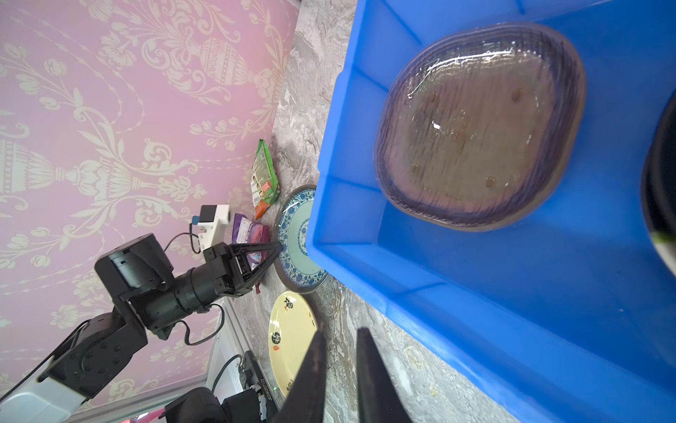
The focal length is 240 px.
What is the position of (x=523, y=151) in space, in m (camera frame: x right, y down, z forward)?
(0.132, -0.037, 0.171)

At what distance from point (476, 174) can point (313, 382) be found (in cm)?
18.8

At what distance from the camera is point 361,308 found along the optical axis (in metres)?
0.30

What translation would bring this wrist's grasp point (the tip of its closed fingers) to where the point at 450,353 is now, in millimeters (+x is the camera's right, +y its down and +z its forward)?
(59, 22, 31)

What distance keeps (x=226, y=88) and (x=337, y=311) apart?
50.4 cm

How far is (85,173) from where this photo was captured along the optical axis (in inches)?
17.24

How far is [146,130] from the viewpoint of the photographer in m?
0.47

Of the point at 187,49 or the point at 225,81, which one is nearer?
the point at 187,49

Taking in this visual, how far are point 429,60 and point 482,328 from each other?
7.99 inches

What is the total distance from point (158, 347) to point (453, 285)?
753mm

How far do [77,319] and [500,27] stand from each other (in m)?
0.81

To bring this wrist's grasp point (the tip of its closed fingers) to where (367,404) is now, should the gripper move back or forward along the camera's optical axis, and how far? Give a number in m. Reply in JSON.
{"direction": "back", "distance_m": 0.035}

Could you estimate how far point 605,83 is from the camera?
0.16m

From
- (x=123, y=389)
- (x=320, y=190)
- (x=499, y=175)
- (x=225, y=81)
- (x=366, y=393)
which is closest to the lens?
(x=366, y=393)

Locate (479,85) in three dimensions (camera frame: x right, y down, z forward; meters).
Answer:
(0.115, -0.093, 0.194)

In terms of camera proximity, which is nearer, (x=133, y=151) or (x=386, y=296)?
(x=386, y=296)

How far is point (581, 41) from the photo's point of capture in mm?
169

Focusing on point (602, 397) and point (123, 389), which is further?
point (123, 389)

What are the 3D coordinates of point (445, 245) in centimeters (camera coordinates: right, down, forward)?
(10.1, 3.5, 22.6)

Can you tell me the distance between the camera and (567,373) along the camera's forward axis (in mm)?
128

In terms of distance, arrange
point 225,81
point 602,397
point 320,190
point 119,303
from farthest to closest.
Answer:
point 225,81, point 119,303, point 320,190, point 602,397

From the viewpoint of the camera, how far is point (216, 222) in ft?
1.26

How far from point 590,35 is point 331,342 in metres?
0.38

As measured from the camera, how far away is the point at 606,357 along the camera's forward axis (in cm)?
14.6

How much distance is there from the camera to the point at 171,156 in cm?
51.0

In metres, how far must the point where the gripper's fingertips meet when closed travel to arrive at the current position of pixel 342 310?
0.24

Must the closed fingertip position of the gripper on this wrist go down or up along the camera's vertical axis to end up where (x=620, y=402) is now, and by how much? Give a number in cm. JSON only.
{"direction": "down", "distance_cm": 4.0}
